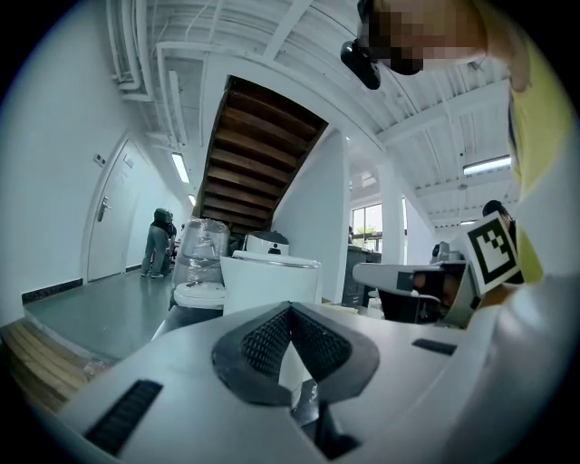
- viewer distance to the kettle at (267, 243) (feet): 5.3
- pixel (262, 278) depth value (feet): 0.5
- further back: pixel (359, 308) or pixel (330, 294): pixel (330, 294)
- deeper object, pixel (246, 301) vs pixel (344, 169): pixel (344, 169)
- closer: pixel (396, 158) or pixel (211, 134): pixel (211, 134)
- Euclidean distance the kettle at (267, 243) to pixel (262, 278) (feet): 4.8
